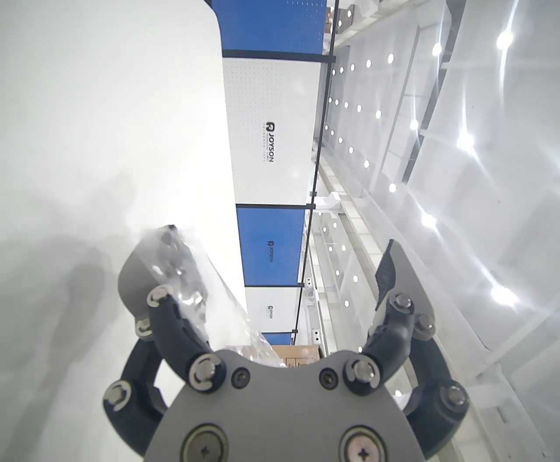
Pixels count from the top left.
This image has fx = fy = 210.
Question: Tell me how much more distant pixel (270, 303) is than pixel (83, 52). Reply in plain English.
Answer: Compared with pixel (83, 52), pixel (270, 303) is farther from the lens by 3.57 metres.

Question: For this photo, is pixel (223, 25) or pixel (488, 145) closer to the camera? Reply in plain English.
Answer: Of pixel (223, 25) and pixel (488, 145), the lower depth value goes to pixel (223, 25).

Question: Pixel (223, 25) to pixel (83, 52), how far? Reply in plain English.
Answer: Pixel (223, 25) and pixel (83, 52) sit about 2.30 metres from each other.

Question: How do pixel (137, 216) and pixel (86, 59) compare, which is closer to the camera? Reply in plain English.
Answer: Of pixel (137, 216) and pixel (86, 59), the one in front from the camera's view is pixel (86, 59).

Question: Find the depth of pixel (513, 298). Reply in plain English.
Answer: The range from the camera to pixel (513, 298) is 3.53 metres.

